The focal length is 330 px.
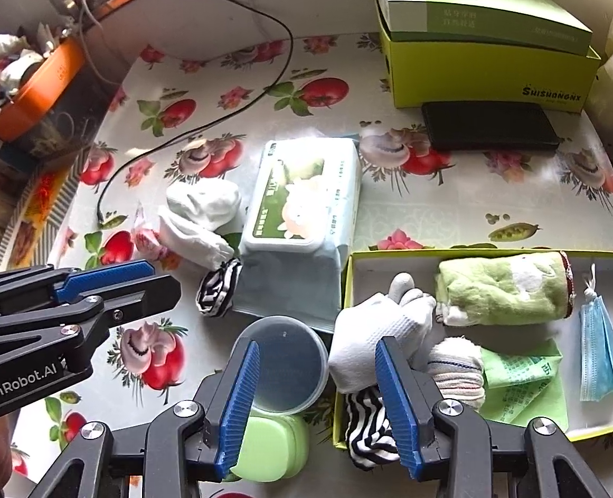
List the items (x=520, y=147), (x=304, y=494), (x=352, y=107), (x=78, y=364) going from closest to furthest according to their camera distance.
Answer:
(x=78, y=364), (x=304, y=494), (x=520, y=147), (x=352, y=107)

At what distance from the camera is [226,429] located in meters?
0.074

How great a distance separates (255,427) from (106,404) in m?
0.233

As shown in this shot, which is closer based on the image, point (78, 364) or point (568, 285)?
point (78, 364)

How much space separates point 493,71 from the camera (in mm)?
284

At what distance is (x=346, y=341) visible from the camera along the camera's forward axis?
205 millimetres

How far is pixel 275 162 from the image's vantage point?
284mm

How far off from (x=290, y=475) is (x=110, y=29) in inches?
29.13

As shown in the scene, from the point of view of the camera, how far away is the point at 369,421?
0.200m

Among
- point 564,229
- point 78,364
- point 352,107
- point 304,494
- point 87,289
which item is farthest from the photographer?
point 352,107

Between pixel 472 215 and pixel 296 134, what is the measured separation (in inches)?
8.89

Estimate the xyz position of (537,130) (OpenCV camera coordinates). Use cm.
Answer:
(26.8, -14.2, 29.0)

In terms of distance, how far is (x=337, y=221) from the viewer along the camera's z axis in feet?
0.805

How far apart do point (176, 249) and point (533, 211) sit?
0.370m

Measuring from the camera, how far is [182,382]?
0.938 ft

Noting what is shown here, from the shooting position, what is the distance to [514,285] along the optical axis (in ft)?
0.677

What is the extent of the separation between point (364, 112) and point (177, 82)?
370 millimetres

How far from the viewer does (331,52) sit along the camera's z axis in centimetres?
45.3

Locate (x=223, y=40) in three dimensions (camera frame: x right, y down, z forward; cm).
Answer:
(-15.2, -37.9, 48.9)

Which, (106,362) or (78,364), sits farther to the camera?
(106,362)

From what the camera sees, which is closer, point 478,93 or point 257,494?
point 257,494

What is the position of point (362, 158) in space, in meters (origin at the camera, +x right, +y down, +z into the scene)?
(0.061, -0.099, 0.341)

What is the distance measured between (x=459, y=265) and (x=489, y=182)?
126 millimetres
